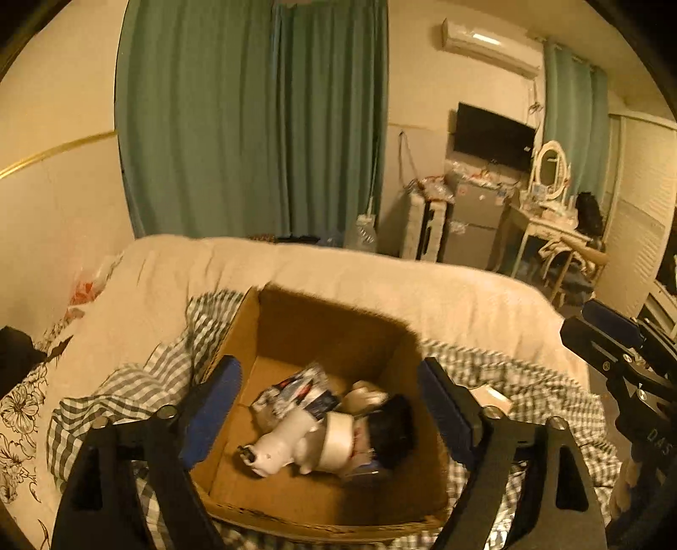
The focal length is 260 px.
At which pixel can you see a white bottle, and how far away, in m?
(284,444), 0.261 m

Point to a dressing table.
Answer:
(549, 224)

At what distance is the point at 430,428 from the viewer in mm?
223

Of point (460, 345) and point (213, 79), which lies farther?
point (213, 79)

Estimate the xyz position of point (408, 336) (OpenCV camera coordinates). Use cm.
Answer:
(10.8, 6.3, 33.5)

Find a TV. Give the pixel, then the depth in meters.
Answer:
(493,136), 1.486 meters

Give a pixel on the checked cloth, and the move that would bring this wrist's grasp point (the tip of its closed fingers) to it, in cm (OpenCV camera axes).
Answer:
[127, 389], offset (-26.4, 9.7, 11.7)

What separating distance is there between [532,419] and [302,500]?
40.7 centimetres

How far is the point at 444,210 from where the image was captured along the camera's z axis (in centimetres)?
162.3

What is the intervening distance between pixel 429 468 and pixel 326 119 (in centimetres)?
231.0

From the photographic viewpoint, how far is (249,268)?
616mm

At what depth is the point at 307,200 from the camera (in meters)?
2.300

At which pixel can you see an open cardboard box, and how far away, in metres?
(339, 334), 0.363 metres

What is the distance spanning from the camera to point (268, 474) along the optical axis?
0.243 m

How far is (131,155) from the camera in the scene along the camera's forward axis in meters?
0.694

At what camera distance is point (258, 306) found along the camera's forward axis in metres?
0.356

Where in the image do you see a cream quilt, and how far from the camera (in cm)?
[381,275], 58.3 cm

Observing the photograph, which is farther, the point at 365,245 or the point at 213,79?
the point at 365,245

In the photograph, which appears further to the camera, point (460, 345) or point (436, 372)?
point (460, 345)

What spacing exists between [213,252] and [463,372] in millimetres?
673

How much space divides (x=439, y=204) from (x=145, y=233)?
1732 mm

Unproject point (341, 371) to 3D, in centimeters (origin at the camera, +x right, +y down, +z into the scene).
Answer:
(2.1, 12.9, 39.8)

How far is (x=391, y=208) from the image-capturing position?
2.123m
